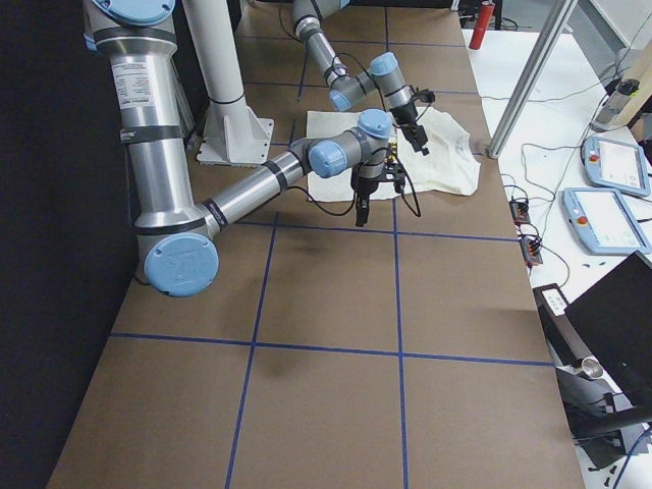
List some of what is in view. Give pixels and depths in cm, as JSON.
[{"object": "aluminium frame post", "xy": [554, 25], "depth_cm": 103.8}, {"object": "red cylinder bottle", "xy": [486, 14], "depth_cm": 194.6}, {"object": "black monitor", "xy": [613, 317], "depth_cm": 86.5}, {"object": "silver metal cup", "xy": [591, 365], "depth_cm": 106.8}, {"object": "far small orange electronics box", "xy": [519, 209], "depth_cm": 138.0}]
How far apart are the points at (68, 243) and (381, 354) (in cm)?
83.3
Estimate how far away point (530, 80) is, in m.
1.165
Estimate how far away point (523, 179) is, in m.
1.516
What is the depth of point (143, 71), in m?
0.560
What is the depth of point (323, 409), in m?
0.930
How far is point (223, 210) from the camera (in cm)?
80.2
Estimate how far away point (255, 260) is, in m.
1.174
